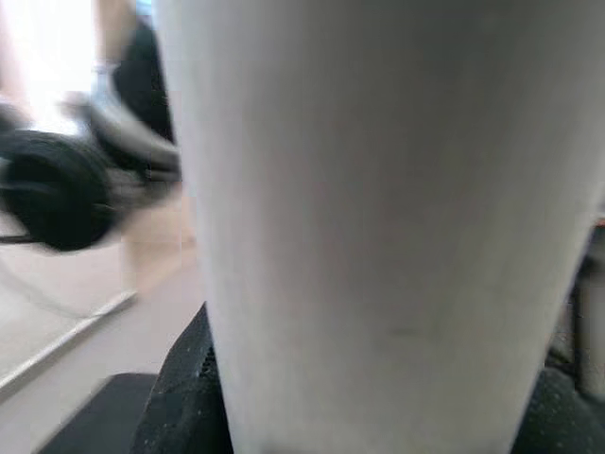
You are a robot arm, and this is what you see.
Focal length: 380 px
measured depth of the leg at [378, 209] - 1.8 inches
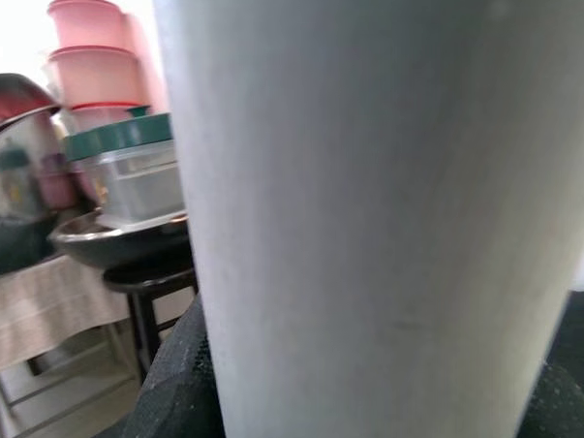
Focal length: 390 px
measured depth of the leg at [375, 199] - 1.8 inches
